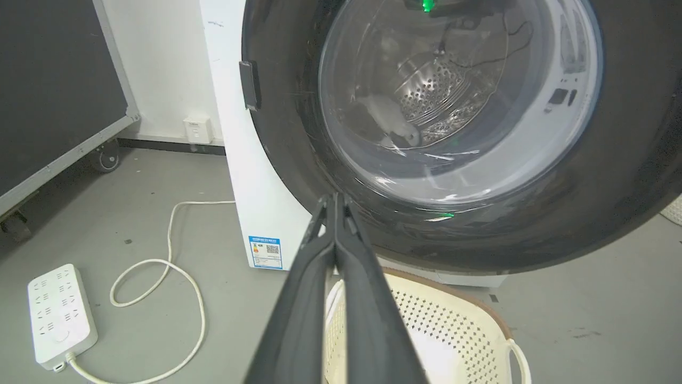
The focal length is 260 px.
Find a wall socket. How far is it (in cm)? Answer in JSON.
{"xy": [197, 124], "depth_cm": 99.8}
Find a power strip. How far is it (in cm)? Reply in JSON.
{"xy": [62, 324], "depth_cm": 49.3}
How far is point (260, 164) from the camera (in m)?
0.448
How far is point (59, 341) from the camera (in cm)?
46.7
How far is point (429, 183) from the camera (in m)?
0.449
